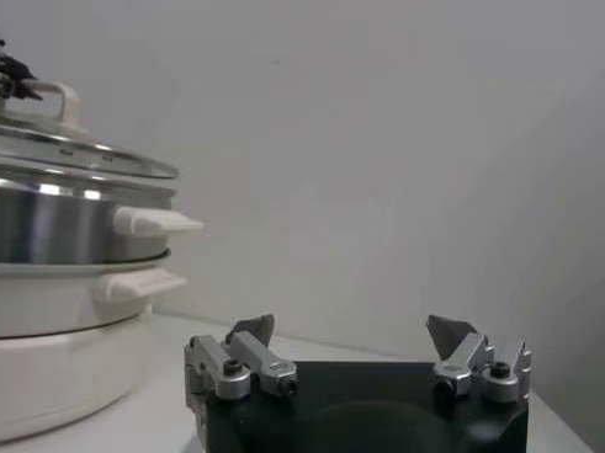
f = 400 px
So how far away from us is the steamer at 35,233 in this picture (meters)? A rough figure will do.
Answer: 0.33
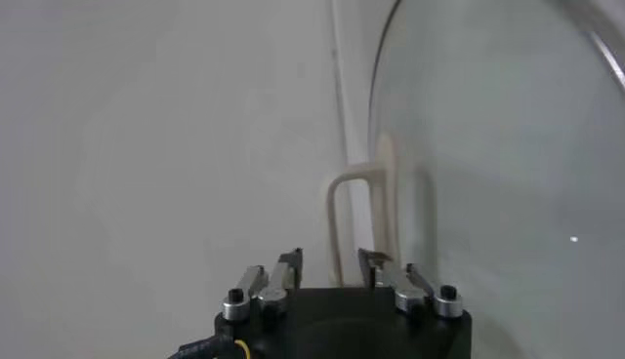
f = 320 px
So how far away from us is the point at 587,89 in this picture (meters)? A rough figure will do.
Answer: 0.09
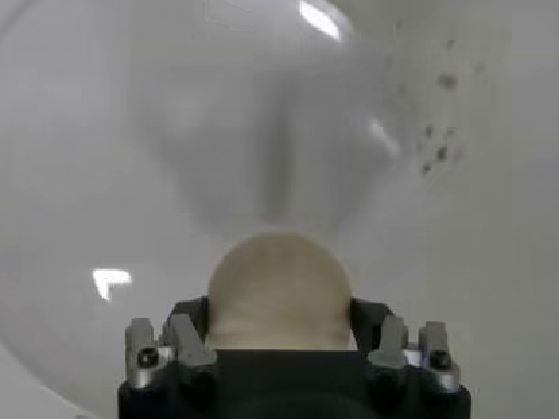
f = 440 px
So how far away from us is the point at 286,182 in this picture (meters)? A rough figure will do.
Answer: 0.33
